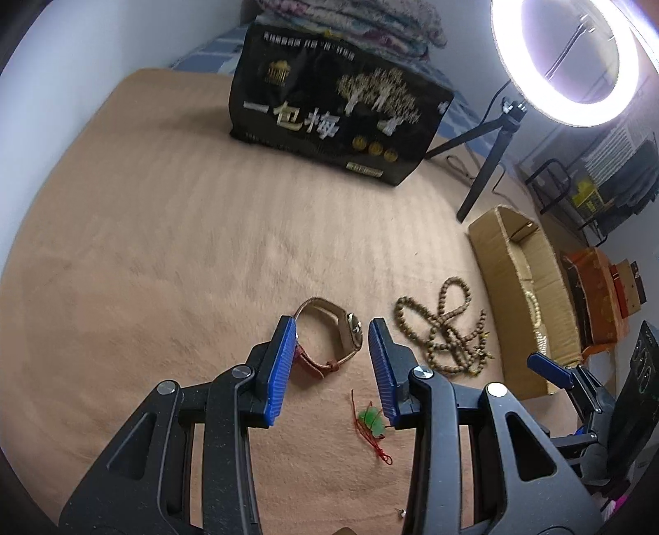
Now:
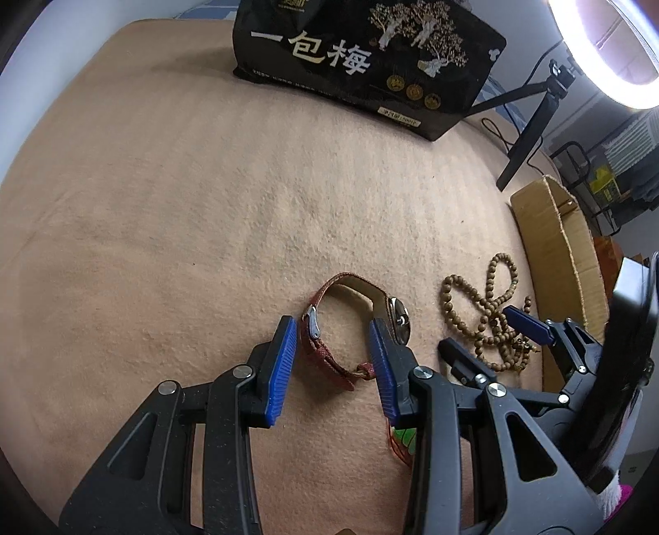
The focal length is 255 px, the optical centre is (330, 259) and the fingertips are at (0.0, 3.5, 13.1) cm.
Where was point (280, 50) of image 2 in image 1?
[267, 118]
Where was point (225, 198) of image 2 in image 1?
[230, 245]
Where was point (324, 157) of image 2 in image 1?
[302, 209]
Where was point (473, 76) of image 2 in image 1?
[425, 129]
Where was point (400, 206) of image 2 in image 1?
[361, 245]
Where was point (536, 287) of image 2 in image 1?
[493, 302]
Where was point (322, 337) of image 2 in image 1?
[301, 343]
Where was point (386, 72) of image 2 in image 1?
[351, 134]
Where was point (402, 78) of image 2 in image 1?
[365, 138]
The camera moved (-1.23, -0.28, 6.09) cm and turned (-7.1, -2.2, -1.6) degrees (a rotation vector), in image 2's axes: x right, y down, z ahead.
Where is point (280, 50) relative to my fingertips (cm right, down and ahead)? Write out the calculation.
In image 1: (267, 118)
Lens distortion: too large to triangulate
Depth by eye ≈ 16.6 cm
Right of the camera ≈ -4.4 cm
Down from the camera ≈ -18.6 cm
Offset = (right, down, depth) - fingertips = (-4.4, -18.6, 16.6) - (0.0, 3.5, 13.1) = (-4.4, -22.1, 3.5) cm
Would the fingertips close on that exact spot? no
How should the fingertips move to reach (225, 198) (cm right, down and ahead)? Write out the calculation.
In image 1: (230, 245)
Lens distortion: small
With the camera's turn undone = (230, 245) rotated by (7.1, 2.2, 1.6) degrees = (241, 211)
Disparity in x = 241 - 225 = 16 px
Pixels from centre = 241 - 330 = -89 px
Depth = (focal length × move right - pixels from centre × move ahead) / disparity = (255 × (-1.23) - (-89) × 6.09) / 16 = (-313.65 - (-542.01)) / 16 = 228.36 / 16 = 14.3 cm
Right of the camera ≈ -6.3 cm
Down from the camera ≈ -3.7 cm
Offset = (right, down, depth) - fingertips = (-6.3, -3.7, 14.3) - (0.0, 3.5, 13.1) = (-6.3, -7.2, 1.2) cm
Would the fingertips close on that exact spot? no
